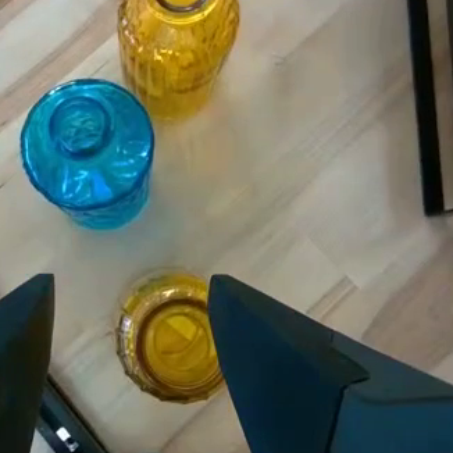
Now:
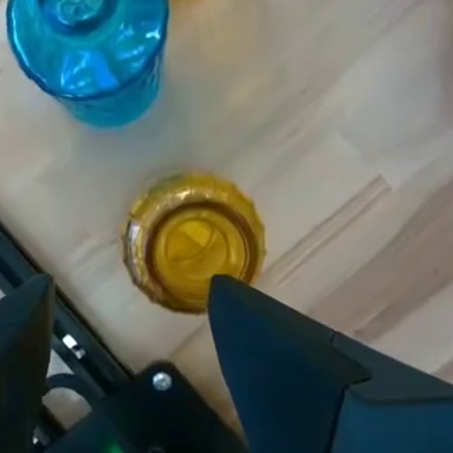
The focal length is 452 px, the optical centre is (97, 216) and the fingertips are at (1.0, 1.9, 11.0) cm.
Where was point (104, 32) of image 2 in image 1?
[102, 156]
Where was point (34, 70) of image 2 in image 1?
[41, 184]
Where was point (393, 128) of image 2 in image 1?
[354, 235]
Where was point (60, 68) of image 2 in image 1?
[62, 182]
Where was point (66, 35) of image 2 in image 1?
[70, 158]
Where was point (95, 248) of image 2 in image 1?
[90, 340]
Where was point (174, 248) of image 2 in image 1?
[163, 341]
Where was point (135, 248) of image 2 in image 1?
[127, 339]
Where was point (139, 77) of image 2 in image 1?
[131, 192]
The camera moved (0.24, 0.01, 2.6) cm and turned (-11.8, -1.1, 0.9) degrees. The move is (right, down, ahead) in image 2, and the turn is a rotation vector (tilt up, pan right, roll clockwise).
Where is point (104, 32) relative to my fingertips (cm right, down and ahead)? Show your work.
In image 1: (102, 156)
Lens distortion: small
Without the rotation = (102, 156) rotated by (11.8, 1.1, -0.9) degrees = (109, 57)
Parallax in y = 57 - 32 = 25 px
Pixels from centre = 57 - 216 = -159 px
Depth = (focal length * move down - pixels from centre * move ahead) / parallax = (452 * 0.01 - (-159) * 2.6) / 25 = (4.52 - (-413.4)) / 25 = 417.92 / 25 = 16.7 cm
Right of the camera = (x - centre x) * depth / focal length = (104 - 97) * 16.7 / 452 = 0.3 cm
Down from the camera = (y - centre y) * depth / focal length = (32 - 216) * 16.7 / 452 = -6.8 cm
From the fingertips = (right, down, depth) - fingertips = (0.3, -6.8, 16.7) - (1.0, 1.9, 11.0) = (-0.7, -8.7, 5.7) cm
Is that point where the fingertips would close? no
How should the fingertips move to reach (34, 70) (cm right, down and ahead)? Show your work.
In image 1: (41, 184)
Lens distortion: small
Without the rotation = (41, 184) rotated by (11.8, 1.1, -0.9) degrees = (47, 89)
Parallax in y = 89 - 70 = 19 px
Pixels from centre = 89 - 216 = -127 px
Depth = (focal length * move down - pixels from centre * move ahead) / parallax = (452 * 0.01 - (-127) * 2.6) / 19 = (4.52 - (-330.2)) / 19 = 334.72 / 19 = 17.6 cm
Right of the camera = (x - centre x) * depth / focal length = (34 - 97) * 17.6 / 452 = -2.5 cm
Down from the camera = (y - centre y) * depth / focal length = (70 - 216) * 17.6 / 452 = -5.7 cm
From the fingertips = (right, down, depth) - fingertips = (-2.5, -5.7, 17.6) - (1.0, 1.9, 11.0) = (-3.5, -7.6, 6.6) cm
Is that point where the fingertips would close? no
